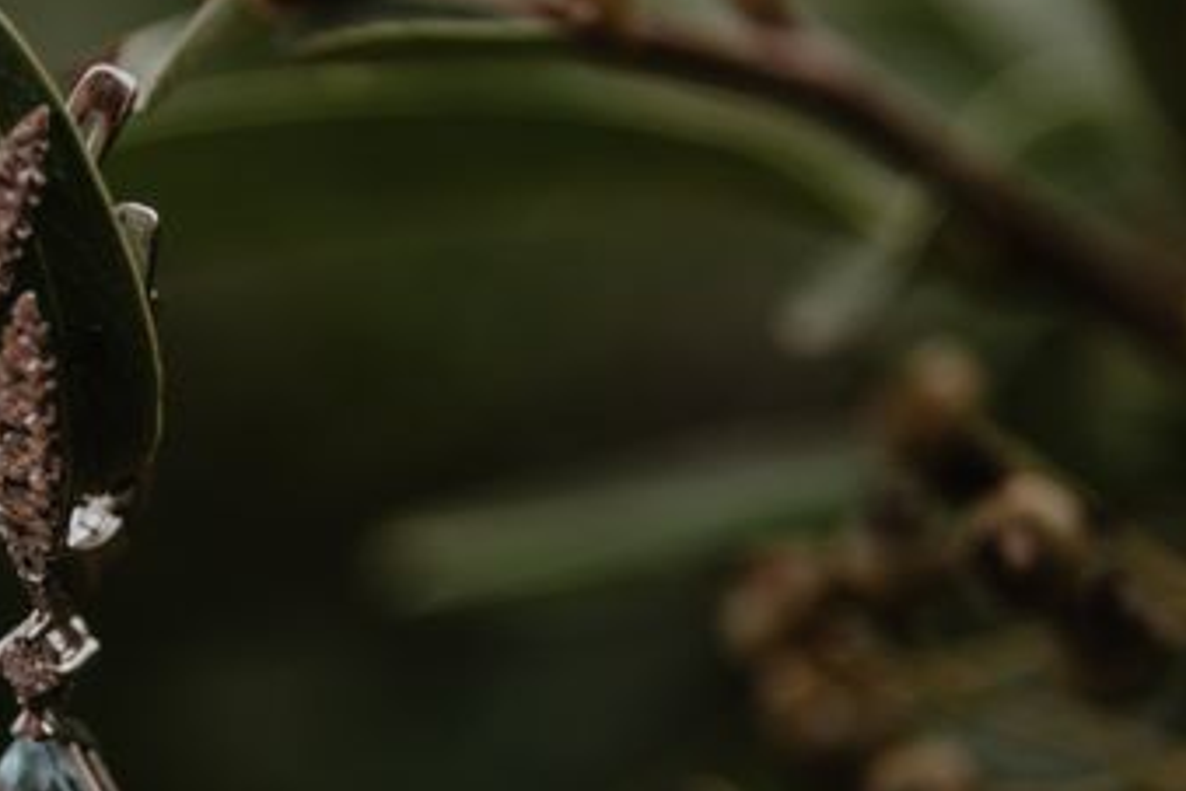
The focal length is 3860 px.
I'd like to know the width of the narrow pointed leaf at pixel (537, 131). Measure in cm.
approximately 0.7 cm
